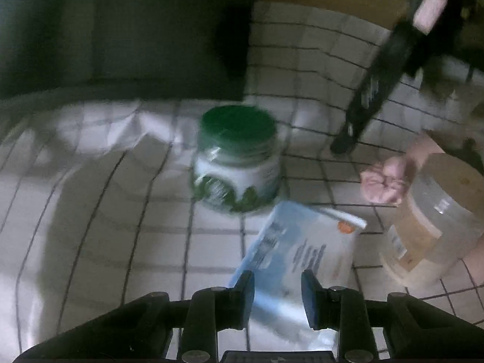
The physical width of the green-lidded jar near column 238, row 158 comes out to 7 cm.
In terms of distance to the camera, between the pink scrunchie near column 383, row 184 and the blue-and-white wipes packet near column 299, row 238 the larger belongs to the pink scrunchie.
The distance from the camera to the green-lidded jar near column 238, row 158 is 21 cm.
